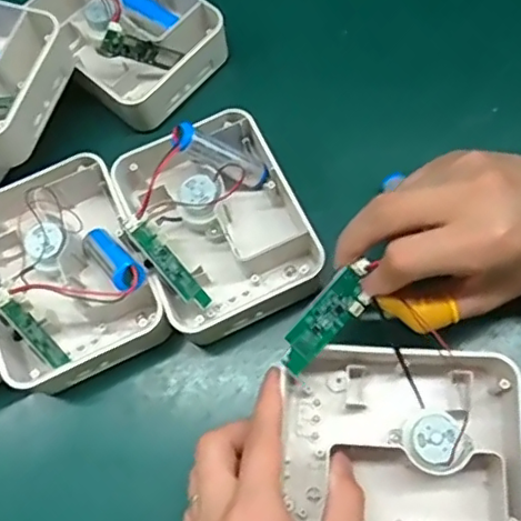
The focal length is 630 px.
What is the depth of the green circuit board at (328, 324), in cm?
33.1
